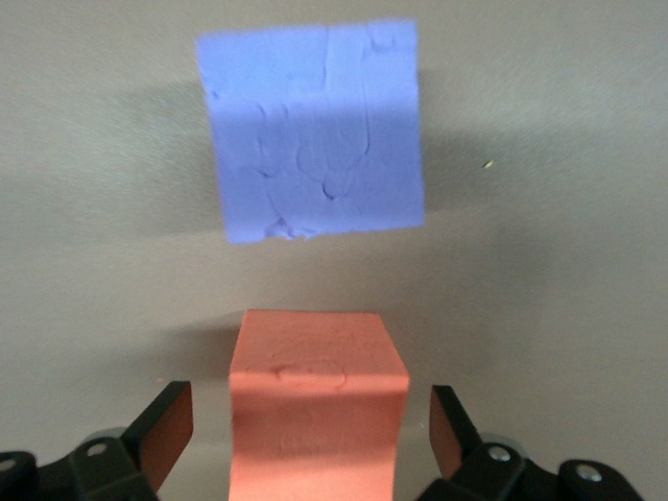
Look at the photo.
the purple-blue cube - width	0.06 m
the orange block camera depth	0.14 m
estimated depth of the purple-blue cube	0.12 m
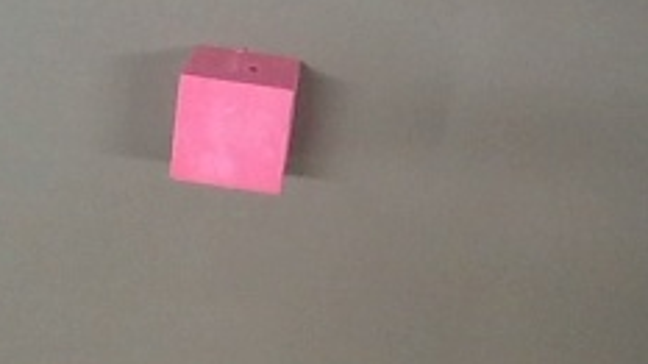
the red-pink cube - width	0.06 m
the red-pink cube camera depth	0.57 m
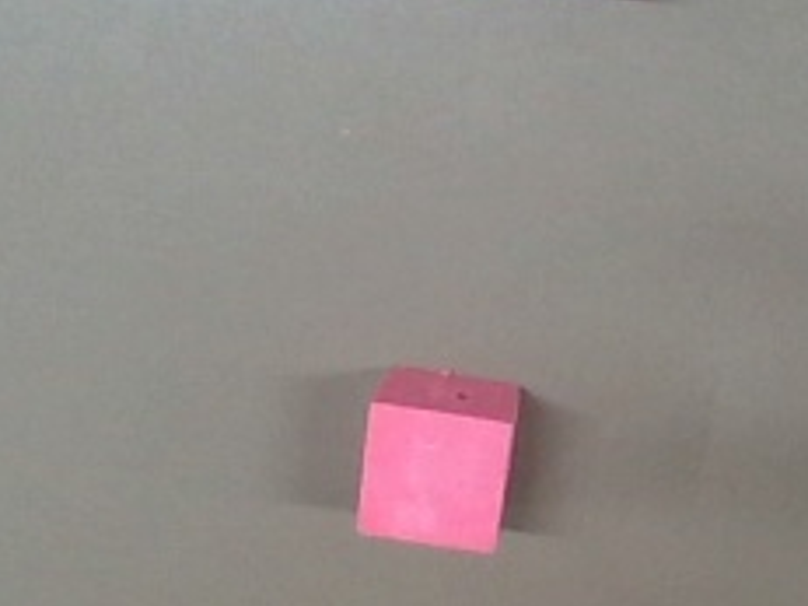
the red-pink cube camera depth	0.57 m
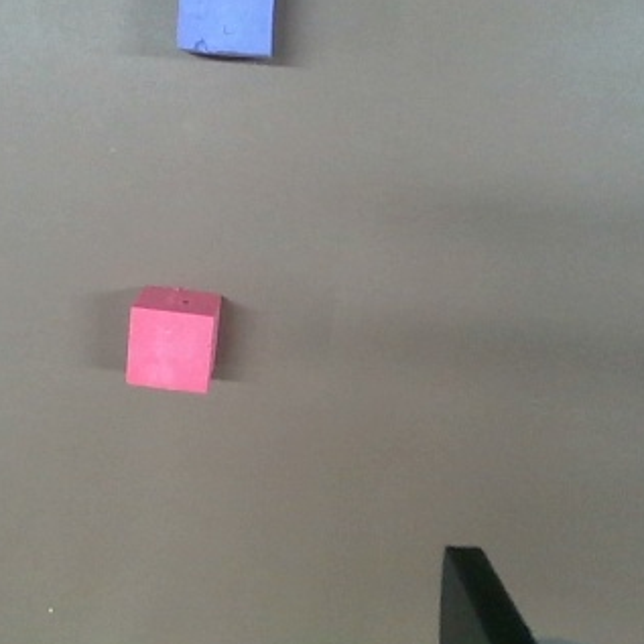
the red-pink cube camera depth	0.56 m
